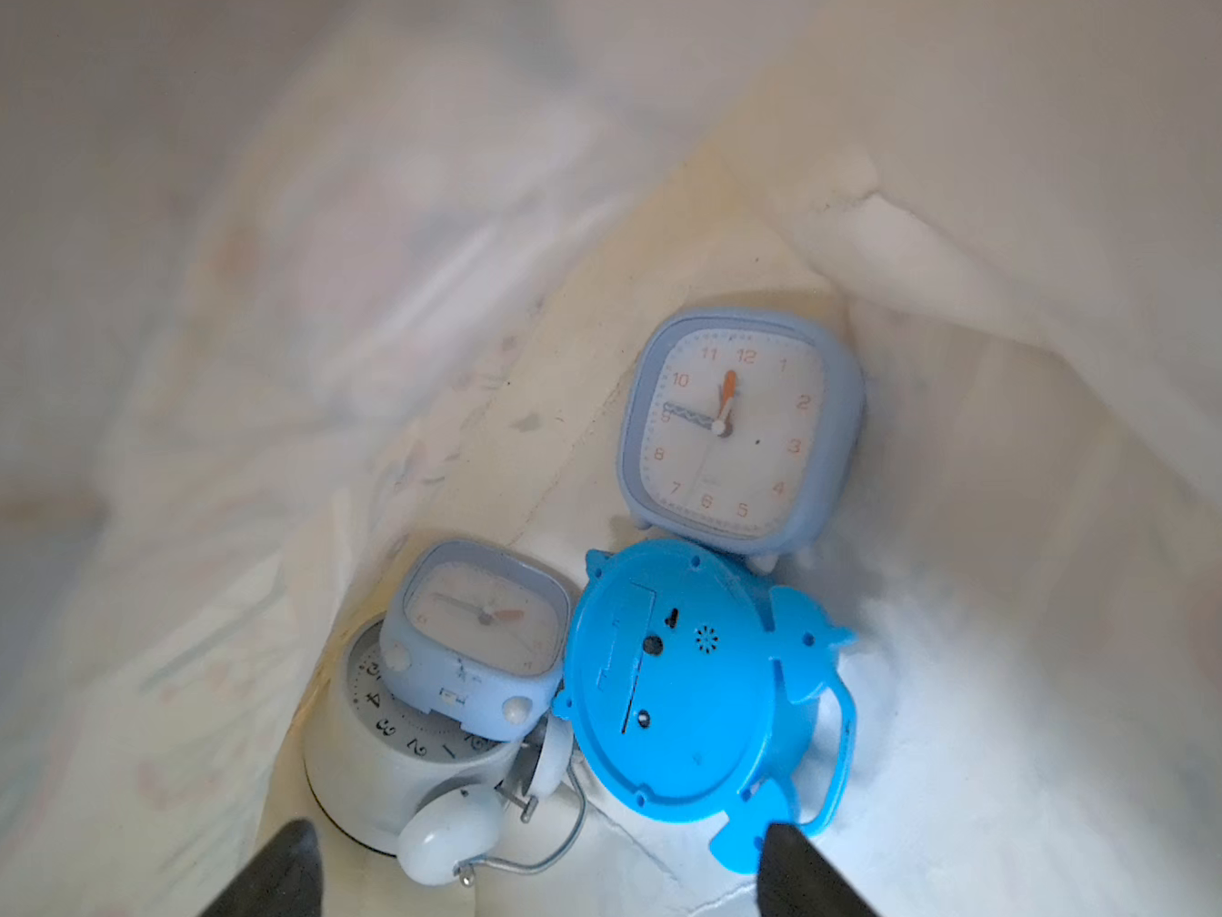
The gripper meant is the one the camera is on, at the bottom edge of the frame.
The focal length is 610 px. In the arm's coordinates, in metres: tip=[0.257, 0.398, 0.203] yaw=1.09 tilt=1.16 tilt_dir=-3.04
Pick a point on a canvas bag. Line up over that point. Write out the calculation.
Canvas bag: pixel (1015, 811)
Where the gripper would land: (978, 830)
Offset right in the image ≈ 0.012 m
Offset up in the image ≈ 0.006 m
Image right, in the arm's axes = (cos(yaw), sin(yaw)) = (cos(1.09), sin(1.09)) = (0.462, 0.887)
Image up, in the arm's axes = (-sin(yaw), cos(yaw)) = (-0.887, 0.462)
Move = offset right × image right + offset up × image up = 0.012 × (0.462, 0.887) + 0.006 × (-0.887, 0.462) = (0.000, 0.013) m
Target = tip + move = (0.257, 0.398) + (0.000, 0.013) = (0.257, 0.411) m
Distance to move = √(0.000² + 0.013²) = 0.013 m
Lined up to begin with (within 0.02 m)? 0.013 < 0.02, so yes
